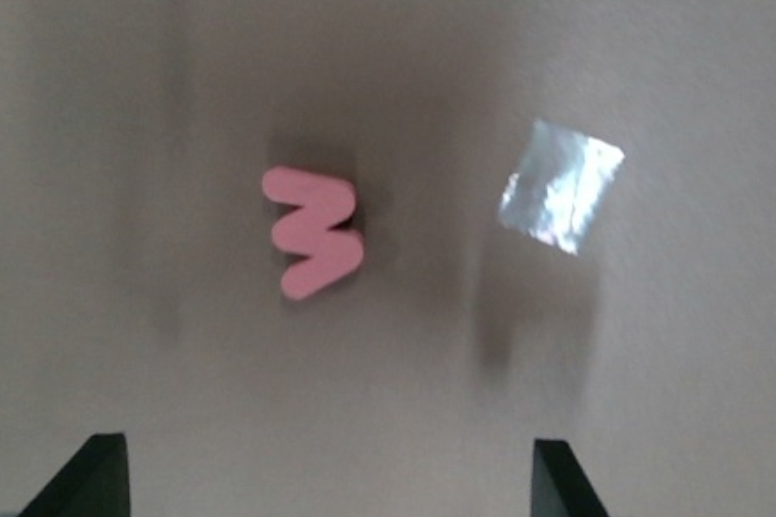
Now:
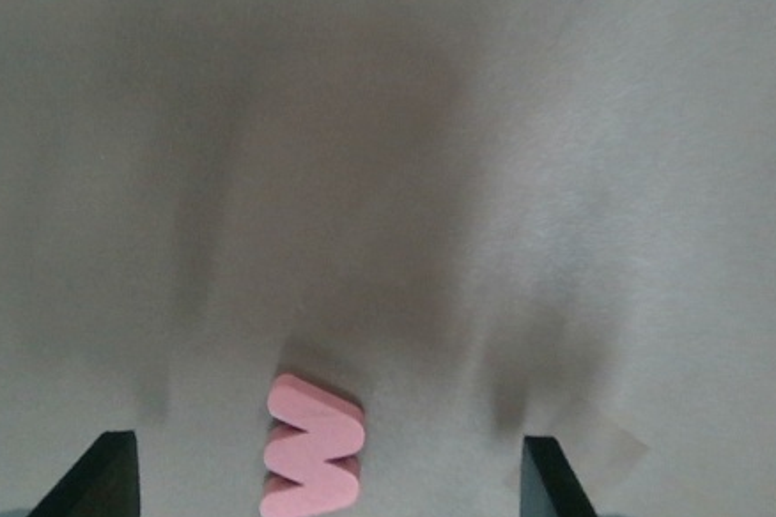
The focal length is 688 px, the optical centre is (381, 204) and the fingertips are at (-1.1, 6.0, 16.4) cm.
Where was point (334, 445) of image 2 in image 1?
[330, 213]
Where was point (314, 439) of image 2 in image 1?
[312, 212]
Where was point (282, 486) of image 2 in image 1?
[294, 261]
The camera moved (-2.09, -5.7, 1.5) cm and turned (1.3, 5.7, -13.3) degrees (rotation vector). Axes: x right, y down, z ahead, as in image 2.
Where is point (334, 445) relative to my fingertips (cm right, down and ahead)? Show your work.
In image 1: (330, 213)
Lens distortion: small
Without the rotation = (330, 213) rotated by (-1.3, -5.7, 13.3) degrees = (258, 209)
Shift in y = 209 − 445 = -236 px
Pixels from centre = 209 − 204 = 5 px
Depth = (focal length × move down − pixels from centre × move ahead) / shift = (688 × (-5.7) − 5 × 1.5) / (-236) = (-3921.6 − 7.5) / (-236) = -3929.1 / (-236) = 16.6 cm
Right of the camera = (x − centre x) × depth / focal length = (334 − 381) × 16.6 / 688 = -1.1 cm
Down from the camera = (y − centre y) × depth / focal length = (445 − 204) × 16.6 / 688 = 5.8 cm
From the fingertips = (right, down, depth) − fingertips = (-1.1, 5.8, 16.6) − (-1.1, 6.0, 16.4) = (0.0, -0.2, 0.2) cm
Between the fingers? yes
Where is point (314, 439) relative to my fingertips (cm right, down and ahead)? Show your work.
In image 1: (312, 212)
Lens distortion: small
Without the rotation = (312, 212) rotated by (-1.3, -5.7, 13.3) degrees = (241, 203)
Shift in y = 203 − 439 = -236 px
Pixels from centre = 203 − 204 = -1 px
Depth = (focal length × move down − pixels from centre × move ahead) / shift = (688 × (-5.7) − (-1) × 1.5) / (-236) = (-3921.6 − (-1.5)) / (-236) = -3920.1 / (-236) = 16.6 cm
Right of the camera = (x − centre x) × depth / focal length = (314 − 381) × 16.6 / 688 = -1.6 cm
Down from the camera = (y − centre y) × depth / focal length = (439 − 204) × 16.6 / 688 = 5.7 cm
From the fingertips = (right, down, depth) − fingertips = (-1.6, 5.7, 16.6) − (-1.1, 6.0, 16.4) = (-0.5, -0.3, 0.2) cm
Between the fingers? yes
